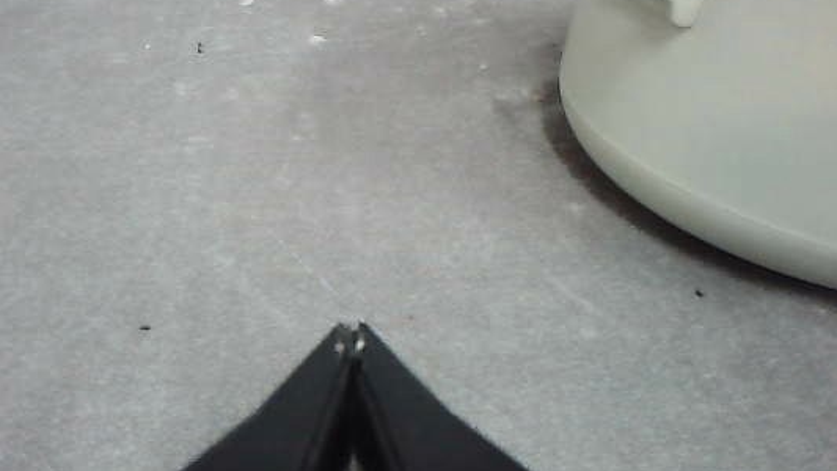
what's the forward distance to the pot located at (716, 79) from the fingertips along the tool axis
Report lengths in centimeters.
14.8 cm.
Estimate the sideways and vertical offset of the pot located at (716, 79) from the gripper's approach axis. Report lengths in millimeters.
134 mm right, then 22 mm up.
